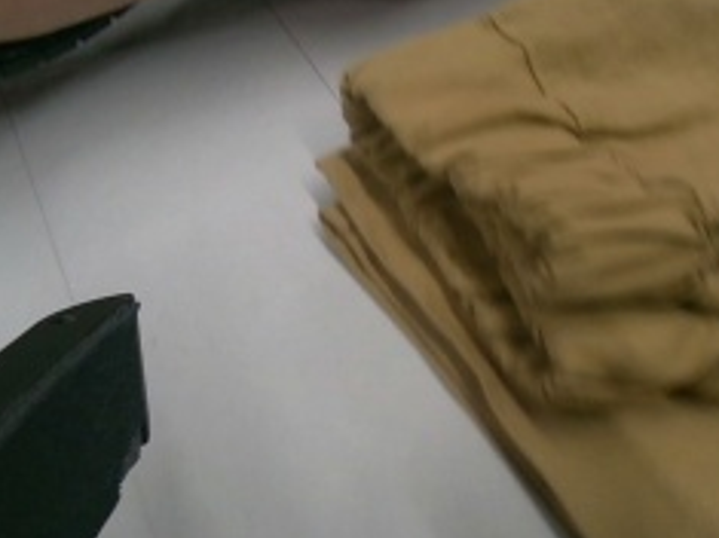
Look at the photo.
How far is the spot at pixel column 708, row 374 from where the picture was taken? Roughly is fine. About 12cm.
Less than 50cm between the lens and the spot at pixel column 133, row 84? Yes.
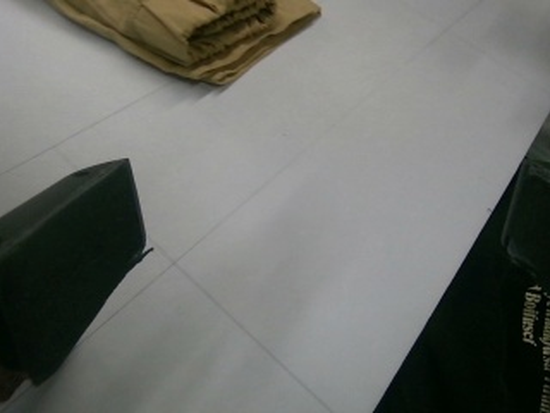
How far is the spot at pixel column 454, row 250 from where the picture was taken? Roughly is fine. About 20cm.
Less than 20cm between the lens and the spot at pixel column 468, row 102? No.
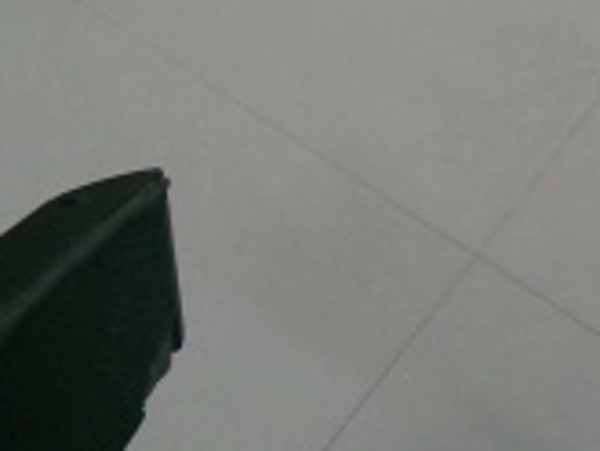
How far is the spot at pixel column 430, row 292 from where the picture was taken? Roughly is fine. About 19cm.
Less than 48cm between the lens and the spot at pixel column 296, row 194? Yes.
